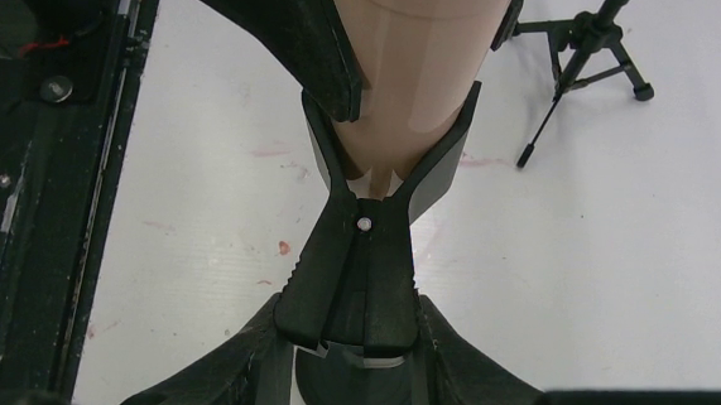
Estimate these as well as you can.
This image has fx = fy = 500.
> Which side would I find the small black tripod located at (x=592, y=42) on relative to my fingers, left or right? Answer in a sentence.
The small black tripod located at (x=592, y=42) lies to the gripper's right.
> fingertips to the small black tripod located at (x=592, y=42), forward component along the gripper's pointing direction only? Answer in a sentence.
For the fingertips to be even with the small black tripod located at (x=592, y=42), the arm must advance 30.3 centimetres.
